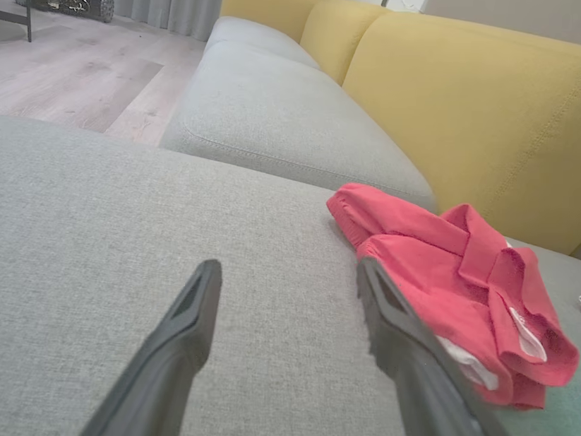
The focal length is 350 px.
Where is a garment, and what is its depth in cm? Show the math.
Pixel: (466, 279)
Edge pixels: (394, 197), (561, 385)
Apparent span = √((561 - 394)² + (385 - 197)²) = 251 px
True span ≈ 17.5 cm
Depth = focal length · true span / apparent span = 350 · 17.5 / 251 = 24.4 cm
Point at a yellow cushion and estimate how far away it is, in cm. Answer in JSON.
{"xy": [526, 120], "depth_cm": 60.8}
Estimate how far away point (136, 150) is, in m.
0.393
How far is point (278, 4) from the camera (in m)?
2.450
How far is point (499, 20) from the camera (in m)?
1.142
